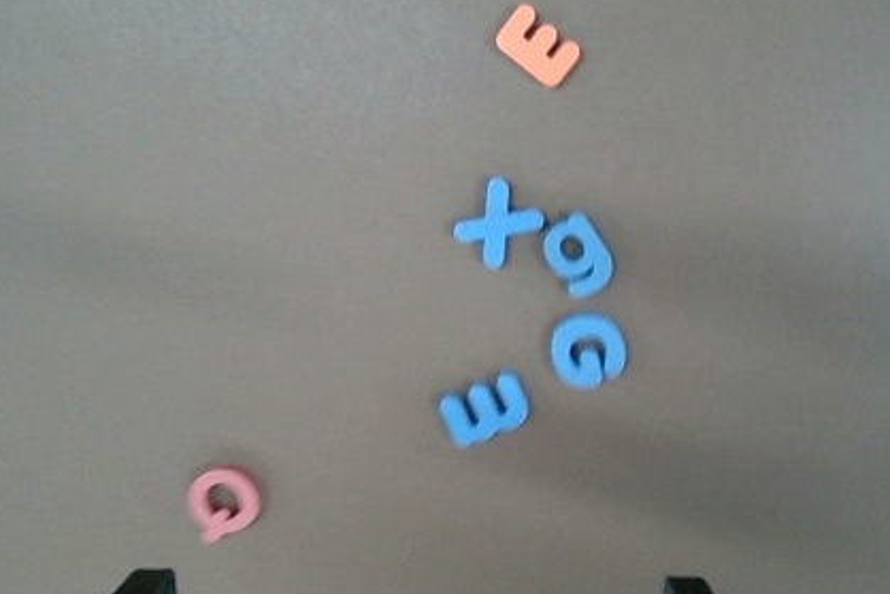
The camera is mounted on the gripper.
Would a ruler show the blue letter located at (586, 345) as wider than 0.06 meters? Reply YES or NO.
Answer:
NO
Length of the straight line joining the blue letter located at (586, 345) and the orange letter located at (548, 60)? Answer in a sentence.
Answer:
The distance from the blue letter located at (586, 345) to the orange letter located at (548, 60) is 0.123 meters.
Say the depth of the blue letter located at (586, 345). Answer in a sentence.
Answer:
The z-distance from the camera to the blue letter located at (586, 345) is 0.366 meters.
